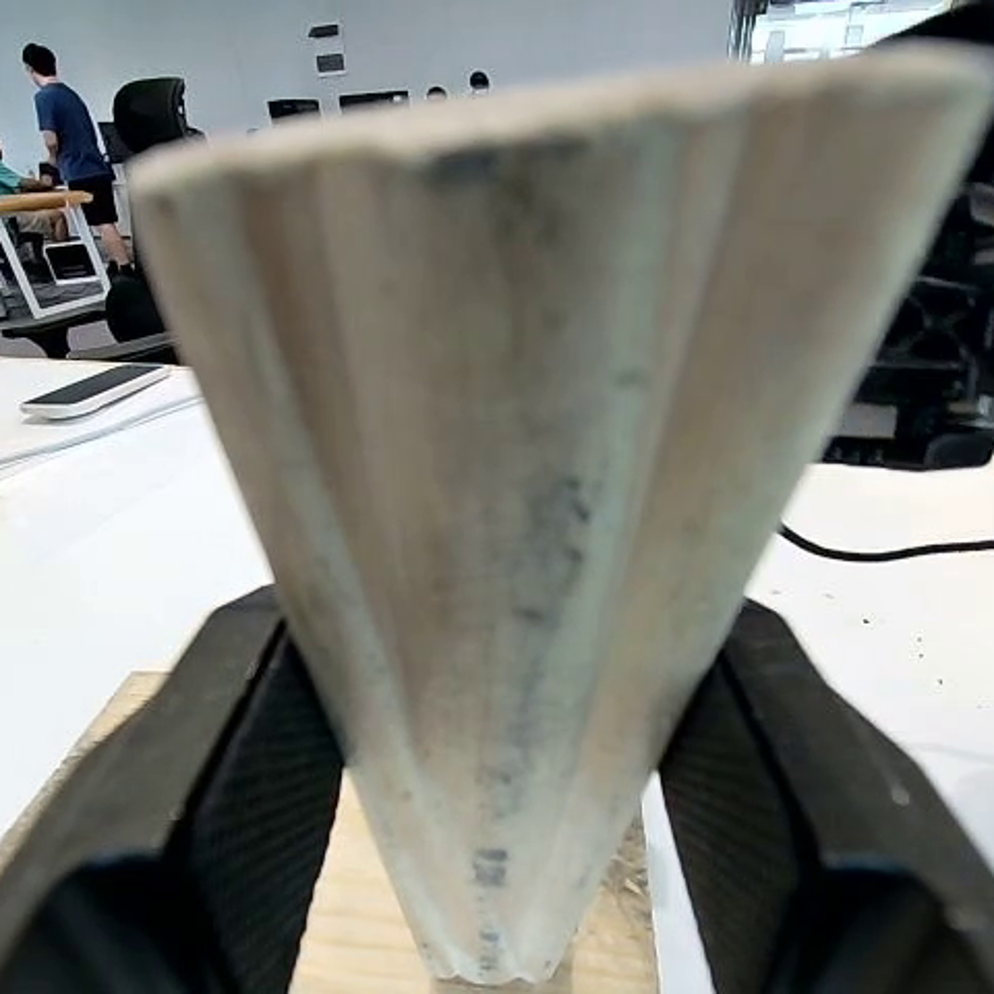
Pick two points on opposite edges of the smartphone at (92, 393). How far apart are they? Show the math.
True size ≈ 13.7 cm
Endpoints: (35, 415), (163, 367)
Size in the image = sqrt((163 - 35)^2 + (415 - 367)^2) = 137 px
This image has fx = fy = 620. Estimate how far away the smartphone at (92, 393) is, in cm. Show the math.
Depth = focal length * true size / size in the image = 620 * 13.7 / 137 = 62.0 cm
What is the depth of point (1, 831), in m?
0.24
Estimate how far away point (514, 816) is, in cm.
8.1
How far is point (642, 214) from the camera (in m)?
0.04
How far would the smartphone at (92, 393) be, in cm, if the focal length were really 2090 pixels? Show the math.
Depth = focal length * true size / size in the image = 2090 * 13.7 / 137 = 209.0 cm
